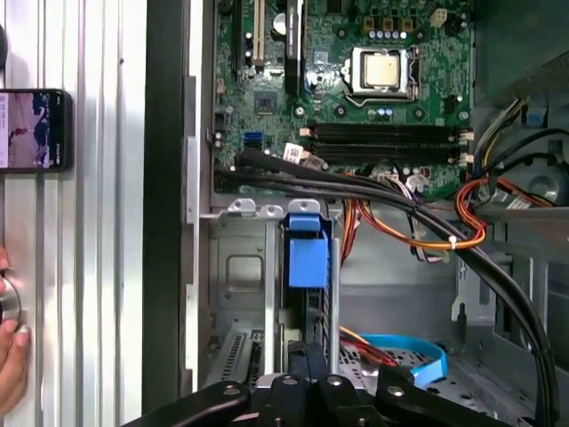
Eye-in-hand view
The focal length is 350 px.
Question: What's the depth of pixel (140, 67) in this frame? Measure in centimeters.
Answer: 34.8 cm

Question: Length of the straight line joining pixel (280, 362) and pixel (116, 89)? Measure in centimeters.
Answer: 30.6 cm

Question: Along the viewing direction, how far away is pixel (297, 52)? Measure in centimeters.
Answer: 26.1 cm

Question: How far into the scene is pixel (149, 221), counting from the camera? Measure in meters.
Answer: 0.174 m

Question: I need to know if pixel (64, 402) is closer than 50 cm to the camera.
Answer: yes

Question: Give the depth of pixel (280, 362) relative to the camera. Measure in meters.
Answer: 0.197 m

